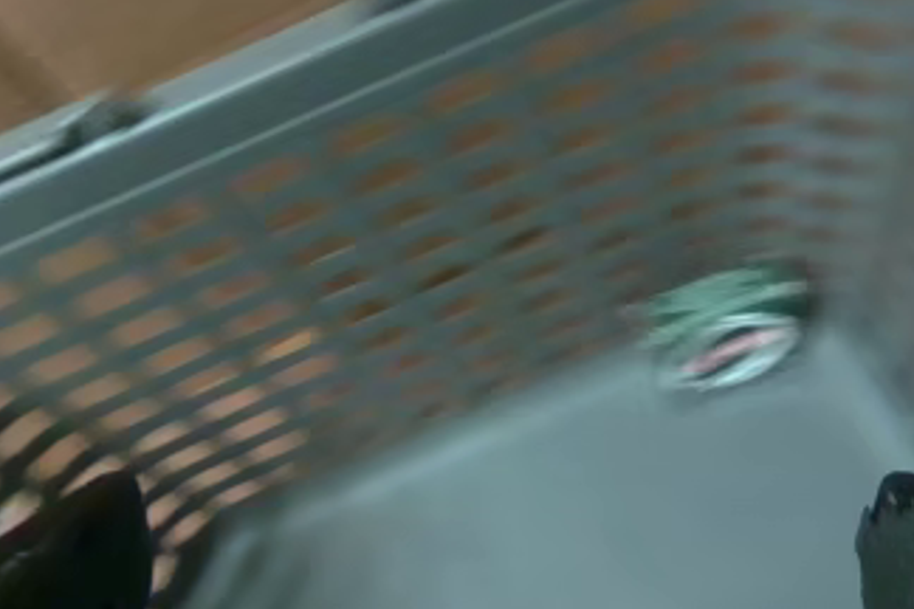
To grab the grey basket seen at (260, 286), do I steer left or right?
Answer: Looks like left.
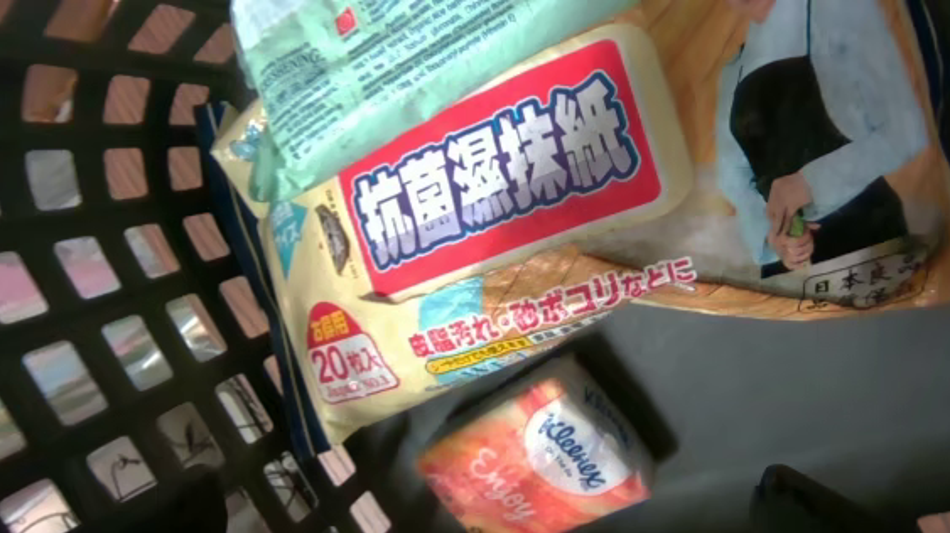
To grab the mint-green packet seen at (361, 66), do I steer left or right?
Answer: Looks like left.
